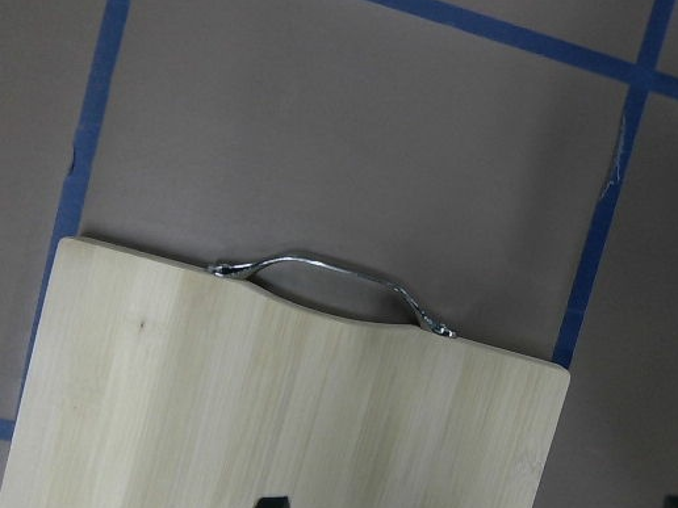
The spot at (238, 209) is 0.0 inches above the table.
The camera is 11.4 inches above the table.
